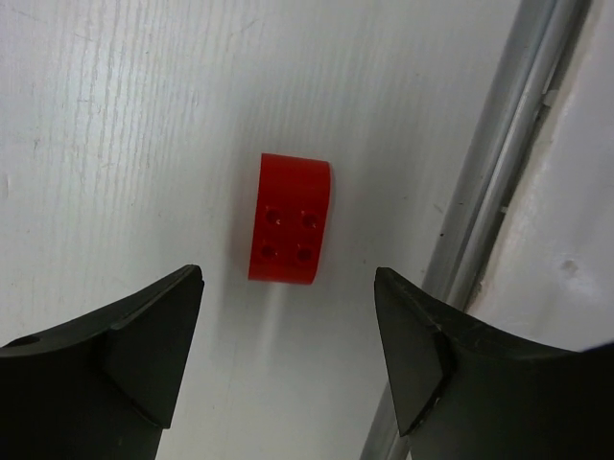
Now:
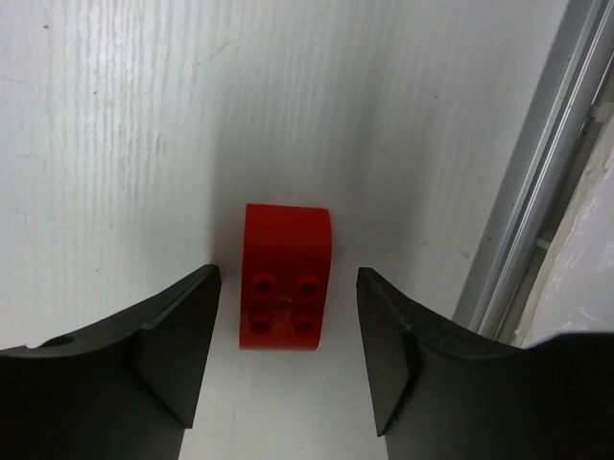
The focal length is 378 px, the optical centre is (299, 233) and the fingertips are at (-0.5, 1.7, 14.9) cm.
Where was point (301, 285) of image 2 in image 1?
[304, 217]
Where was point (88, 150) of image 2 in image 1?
[136, 100]
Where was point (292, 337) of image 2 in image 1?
[294, 261]
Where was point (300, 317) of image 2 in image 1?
[302, 244]
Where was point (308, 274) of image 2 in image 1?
[310, 210]
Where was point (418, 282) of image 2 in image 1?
[399, 232]
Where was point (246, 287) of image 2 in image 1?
[259, 217]
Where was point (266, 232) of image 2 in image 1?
[277, 176]
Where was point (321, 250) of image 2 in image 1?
[322, 194]
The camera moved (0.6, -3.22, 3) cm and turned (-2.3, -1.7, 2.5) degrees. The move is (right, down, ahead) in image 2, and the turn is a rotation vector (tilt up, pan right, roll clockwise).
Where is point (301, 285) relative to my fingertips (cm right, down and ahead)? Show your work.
Same point in image 1: (304, 217)
Lens distortion: small
With the camera's turn undone = (304, 217) rotated by (2.3, 1.7, -2.5) degrees = (314, 201)
Shift in y = 201 - 285 = -84 px
Pixels from centre = 201 - 233 = -32 px
Depth = (focal length * move down - pixels from centre * move ahead) / shift = (378 * (-3.22) - (-32) * 3) / (-84) = (-1217.16 - (-96)) / (-84) = -1121.16 / (-84) = 13.3 cm
Right of the camera = (x - centre x) * depth / focal length = (301 - 299) * 13.3 / 378 = 0.1 cm
Down from the camera = (y - centre y) * depth / focal length = (285 - 233) * 13.3 / 378 = 1.8 cm
From the fingertips = (right, down, depth) - fingertips = (0.1, 1.8, 13.3) - (-0.5, 1.7, 14.9) = (0.6, 0.1, -1.6) cm
Between the fingers? maybe
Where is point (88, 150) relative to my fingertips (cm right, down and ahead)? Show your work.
Same point in image 1: (136, 100)
Lens distortion: small
With the camera's turn undone = (136, 100) rotated by (2.3, 1.7, -2.5) degrees = (141, 92)
Shift in y = 92 - 150 = -58 px
Pixels from centre = 92 - 233 = -141 px
Depth = (focal length * move down - pixels from centre * move ahead) / shift = (378 * (-3.22) - (-141) * 3) / (-58) = (-1217.16 - (-423)) / (-58) = -794.16 / (-58) = 13.7 cm
Right of the camera = (x - centre x) * depth / focal length = (88 - 299) * 13.7 / 378 = -7.6 cm
Down from the camera = (y - centre y) * depth / focal length = (150 - 233) * 13.7 / 378 = -3.0 cm
From the fingertips = (right, down, depth) - fingertips = (-7.6, -3.0, 13.7) - (-0.5, 1.7, 14.9) = (-7.1, -4.7, -1.2) cm
Between the fingers? no
